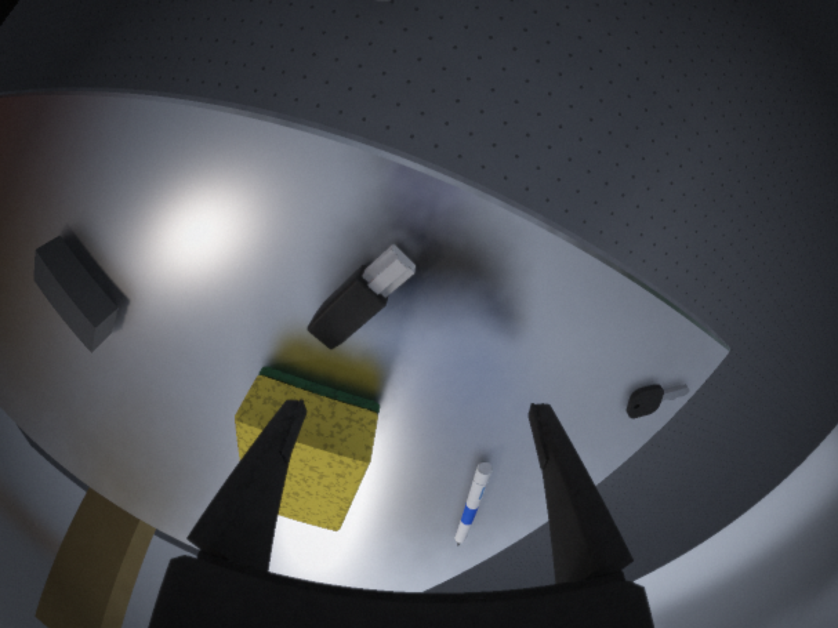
What is the remaining forward travel for the fingers to reach the plug seen at column 359, row 297 in centimeters? Format: JSON
Answer:
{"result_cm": 1.4}
The plug seen at column 359, row 297 left of the gripper? Format: JSON
Answer:
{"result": true}
teleop check: sideways distance from claw to the key seen at column 652, row 398 in centimeters? Format: JSON Count right as positive.
Answer:
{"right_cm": 13.1}
Estimate how far from the lens the sponge seen at column 319, row 446 is. I need it in centimeters. Format: JSON
Answer:
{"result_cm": 12.9}
Looking at the image, is the pen seen at column 474, row 500 situated on the gripper's left or right? Format: JSON
Answer:
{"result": "right"}
Please find the distance between the block seen at column 79, row 293 and the gripper's fingertips. I need it in centimeters. Format: JSON
Answer:
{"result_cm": 20.0}
